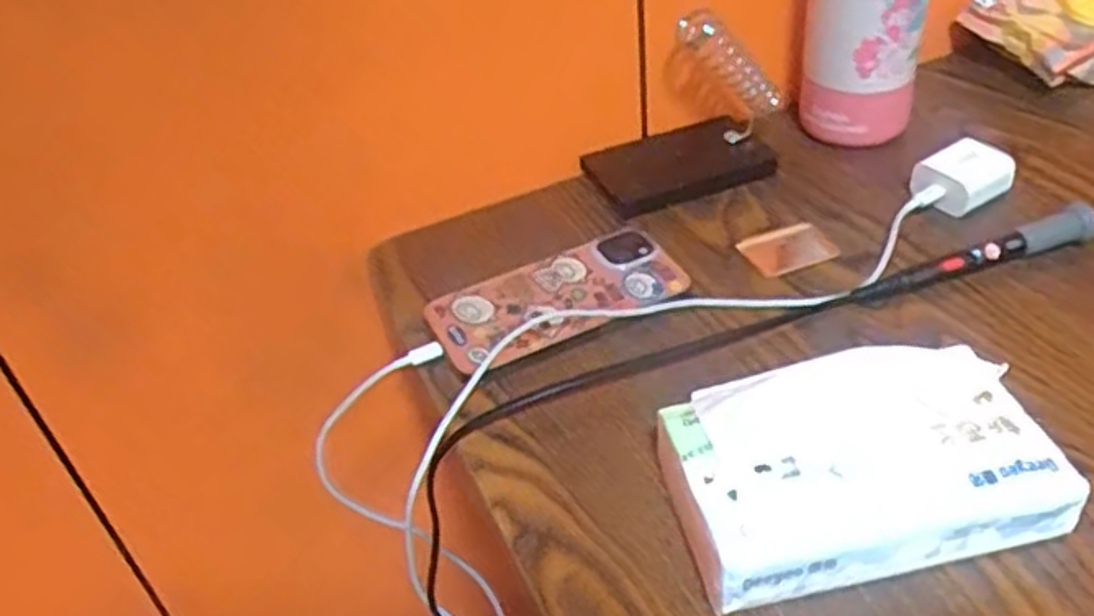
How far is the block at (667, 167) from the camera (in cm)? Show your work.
Opposite edges: (597, 189), (763, 142)
Real size parallel to the image plane ≈ 11.4 cm
Size in the image = √((763 − 597)² + (189 − 142)²) = 173 px
Focal length ≈ 910 px
Distance = focal length × real size ÷ size in the image = 910 × 11.4 ÷ 173 = 60.0 cm
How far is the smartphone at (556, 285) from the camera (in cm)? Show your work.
Opposite edges: (438, 343), (670, 256)
Real size parallel to the image plane ≈ 13.8 cm
Size in the image = √((670 − 438)² + (343 − 256)²) = 248 px
Distance = focal length × real size ÷ size in the image = 910 × 13.8 ÷ 248 = 50.6 cm
